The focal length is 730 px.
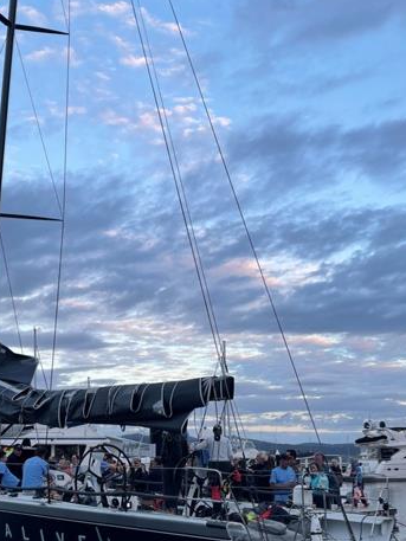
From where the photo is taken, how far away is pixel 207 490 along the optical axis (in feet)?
43.2

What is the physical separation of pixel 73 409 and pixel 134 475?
187 centimetres

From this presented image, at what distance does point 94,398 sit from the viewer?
46.2 ft

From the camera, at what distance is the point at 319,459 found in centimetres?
1731

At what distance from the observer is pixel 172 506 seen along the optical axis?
42.1ft

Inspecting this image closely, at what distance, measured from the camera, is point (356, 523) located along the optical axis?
46.2 feet

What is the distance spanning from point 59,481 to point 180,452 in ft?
18.5

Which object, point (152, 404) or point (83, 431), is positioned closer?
point (152, 404)

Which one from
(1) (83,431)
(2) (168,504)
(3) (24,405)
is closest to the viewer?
(2) (168,504)

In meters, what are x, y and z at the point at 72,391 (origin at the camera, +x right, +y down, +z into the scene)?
(-2.62, 2.45, 14.62)

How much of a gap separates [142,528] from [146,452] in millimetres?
38165

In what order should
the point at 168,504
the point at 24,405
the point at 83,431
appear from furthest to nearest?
the point at 83,431, the point at 24,405, the point at 168,504

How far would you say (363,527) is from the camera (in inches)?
541

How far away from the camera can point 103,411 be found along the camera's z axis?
1371 cm

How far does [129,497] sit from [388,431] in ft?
211

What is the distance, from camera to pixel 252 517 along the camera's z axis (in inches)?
452

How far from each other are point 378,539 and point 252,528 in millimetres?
2845

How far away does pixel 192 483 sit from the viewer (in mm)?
12754

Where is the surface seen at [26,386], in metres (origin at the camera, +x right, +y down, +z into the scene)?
(-3.98, 2.64, 16.34)

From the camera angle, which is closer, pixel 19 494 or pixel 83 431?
pixel 19 494

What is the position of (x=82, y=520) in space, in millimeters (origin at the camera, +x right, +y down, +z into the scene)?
(-2037, 4218, 12270)

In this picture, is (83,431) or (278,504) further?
(83,431)

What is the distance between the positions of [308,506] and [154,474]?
8.92 feet
